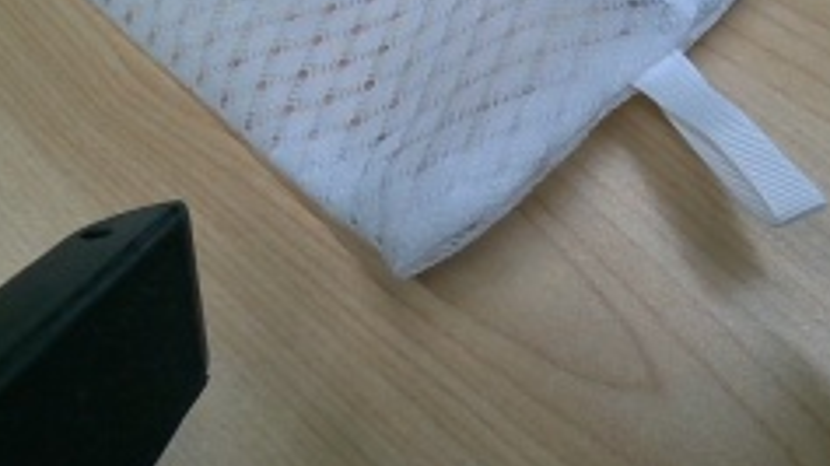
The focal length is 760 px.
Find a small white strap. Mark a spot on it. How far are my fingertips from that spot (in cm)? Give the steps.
Where the fingertips would meet: pixel (563, 212), depth ≈ 11.2 cm
Small white strap: pixel (733, 138), depth ≈ 12.5 cm
Ahead = object depth - fingertip depth = 12.5 - 11.2 = 1.3 cm
Right of the fingertips ≈ 2.9 cm
Down from the fingertips ≈ -1.1 cm
Distance = √(ahead² + right² + down²) = √(1.3² + 2.9² + (-1.1)²) = 3.4 cm
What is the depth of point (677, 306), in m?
0.119
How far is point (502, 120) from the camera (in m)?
0.127
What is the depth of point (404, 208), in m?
0.121
